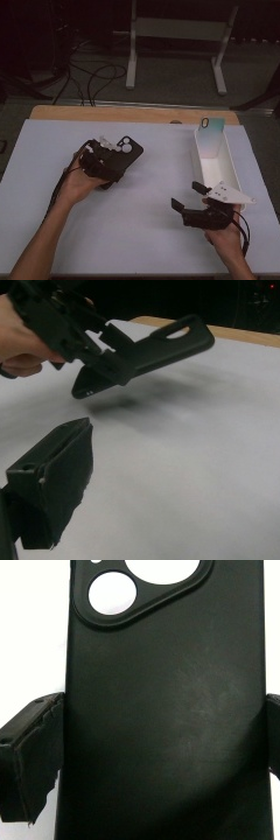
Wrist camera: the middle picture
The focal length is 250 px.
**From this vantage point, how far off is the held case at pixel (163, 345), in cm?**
Close to 27.6 cm.

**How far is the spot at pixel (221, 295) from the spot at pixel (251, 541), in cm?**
About 149.9 cm apart.

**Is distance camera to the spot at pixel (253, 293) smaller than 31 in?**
No

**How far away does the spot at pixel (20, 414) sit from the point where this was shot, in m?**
0.374 m or so.

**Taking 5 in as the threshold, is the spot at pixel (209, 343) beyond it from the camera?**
Yes

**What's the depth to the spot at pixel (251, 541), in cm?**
17.4 cm or so.

